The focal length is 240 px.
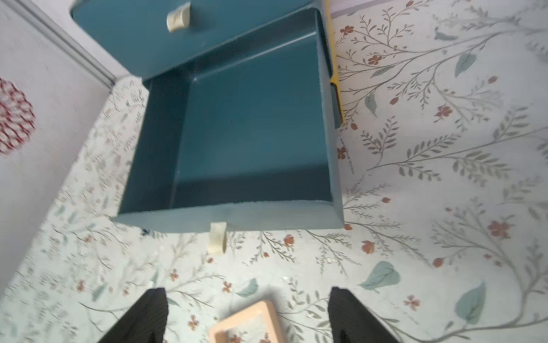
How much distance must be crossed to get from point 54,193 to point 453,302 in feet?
2.66

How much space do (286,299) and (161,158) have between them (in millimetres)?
194

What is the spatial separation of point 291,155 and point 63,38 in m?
0.73

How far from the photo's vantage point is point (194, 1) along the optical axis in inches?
6.72

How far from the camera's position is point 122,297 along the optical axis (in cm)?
32.2

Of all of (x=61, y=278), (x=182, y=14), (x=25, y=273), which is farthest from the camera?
(x=25, y=273)

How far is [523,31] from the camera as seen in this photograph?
274 millimetres

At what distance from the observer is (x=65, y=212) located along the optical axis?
463 mm

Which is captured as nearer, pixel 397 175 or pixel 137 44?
pixel 137 44

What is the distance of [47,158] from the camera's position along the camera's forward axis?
1.822 feet

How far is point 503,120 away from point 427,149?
65mm

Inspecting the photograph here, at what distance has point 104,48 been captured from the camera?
20.3 cm

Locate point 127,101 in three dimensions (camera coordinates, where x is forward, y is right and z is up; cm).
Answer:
(55.5, -37.0, 16.4)

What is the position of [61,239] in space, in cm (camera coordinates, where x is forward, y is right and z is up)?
(43.1, -42.7, -12.8)

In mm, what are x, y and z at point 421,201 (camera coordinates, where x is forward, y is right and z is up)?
(244, 137, -26)

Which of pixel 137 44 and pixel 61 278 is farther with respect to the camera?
pixel 61 278

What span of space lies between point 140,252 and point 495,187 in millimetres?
423

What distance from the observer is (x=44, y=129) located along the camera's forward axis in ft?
1.81

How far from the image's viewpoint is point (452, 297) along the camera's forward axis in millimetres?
208

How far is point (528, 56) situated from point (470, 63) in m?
0.04

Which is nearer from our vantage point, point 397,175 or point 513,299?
point 513,299

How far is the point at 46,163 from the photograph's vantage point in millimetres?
554

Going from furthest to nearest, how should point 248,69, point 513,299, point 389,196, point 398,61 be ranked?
point 398,61 → point 248,69 → point 389,196 → point 513,299
